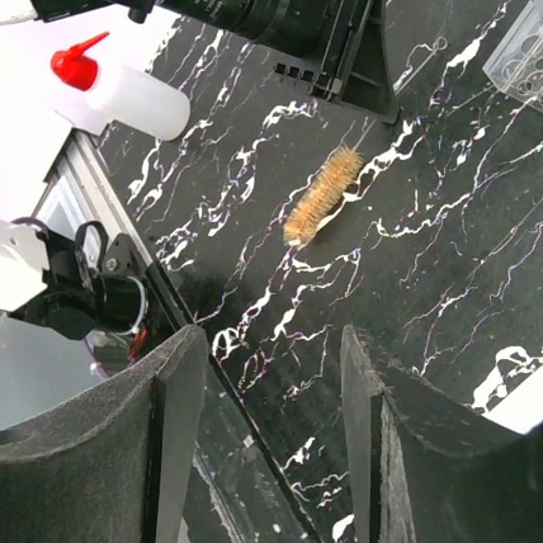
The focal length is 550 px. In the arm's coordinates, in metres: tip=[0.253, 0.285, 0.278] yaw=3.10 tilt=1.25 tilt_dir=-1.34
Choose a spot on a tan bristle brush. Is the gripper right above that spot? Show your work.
Tan bristle brush: pixel (340, 170)
Where the gripper would land: (538, 386)
Offset right in the picture ≈ -0.131 m
Offset up in the picture ≈ 0.183 m
Picture right, in the arm's axes = (cos(yaw), sin(yaw)) = (cos(3.10), sin(3.10)) = (-0.999, 0.042)
Picture up, in the arm's axes = (-sin(yaw), cos(yaw)) = (-0.042, -0.999)
Move = offset right · picture right + offset up · picture up = -0.131 · (-0.999, 0.042) + 0.183 · (-0.042, -0.999) = (0.123, -0.188) m
Goal = tip + move = (0.253, 0.285) + (0.123, -0.188) = (0.376, 0.097) m
Distance to move = √(0.123² + (-0.188)²) = 0.225 m
Lined up (within 0.02 m)? 0.225 ≥ 0.02, so no
